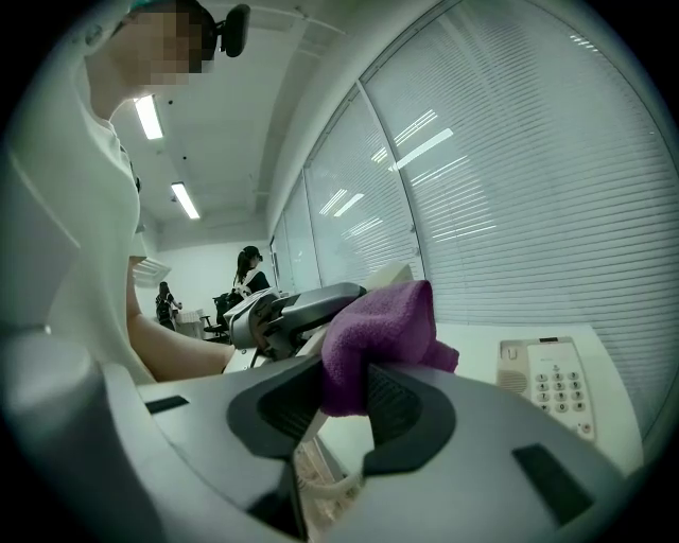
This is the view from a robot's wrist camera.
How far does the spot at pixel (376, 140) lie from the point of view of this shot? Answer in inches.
30.2in

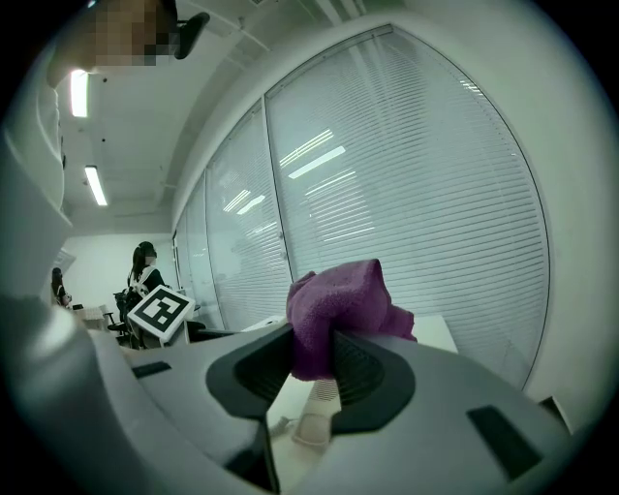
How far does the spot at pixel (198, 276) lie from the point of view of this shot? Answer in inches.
66.9in

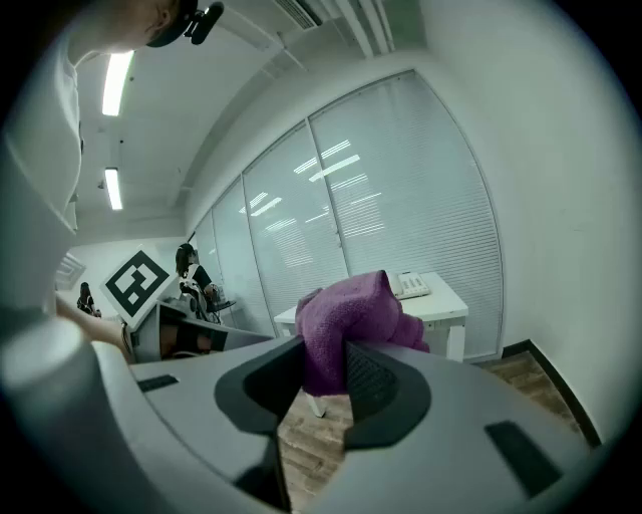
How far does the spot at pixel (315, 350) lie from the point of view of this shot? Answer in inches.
3.6in

